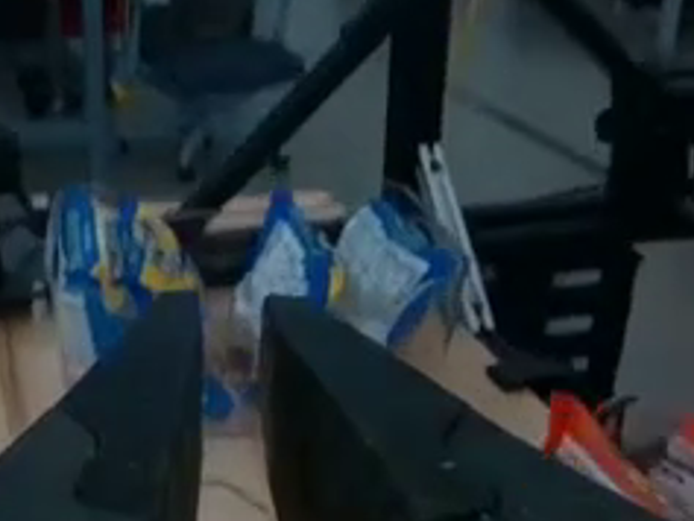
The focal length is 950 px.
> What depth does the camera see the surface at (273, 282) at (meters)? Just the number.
0.624
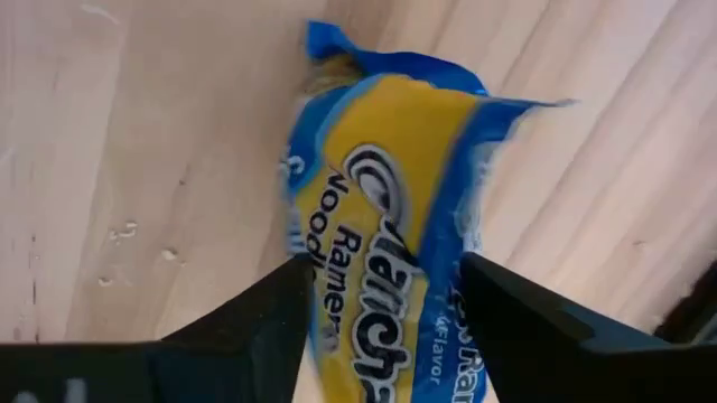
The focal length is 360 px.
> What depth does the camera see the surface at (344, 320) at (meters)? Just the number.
0.102
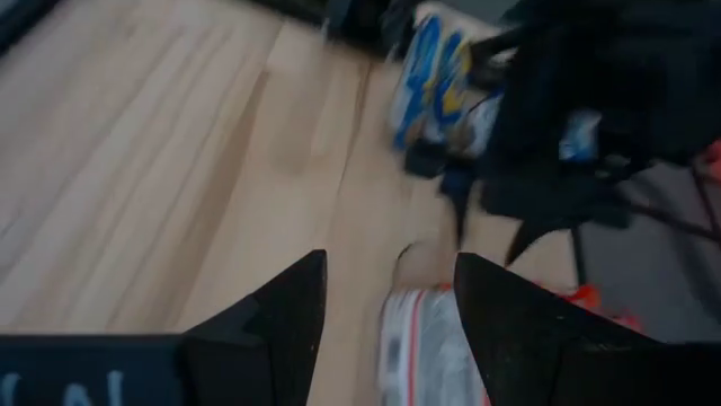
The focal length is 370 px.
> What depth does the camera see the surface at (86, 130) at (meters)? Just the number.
0.379
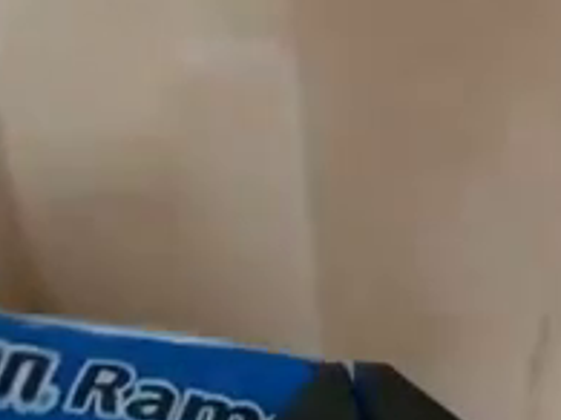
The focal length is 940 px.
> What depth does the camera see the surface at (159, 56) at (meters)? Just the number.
0.131
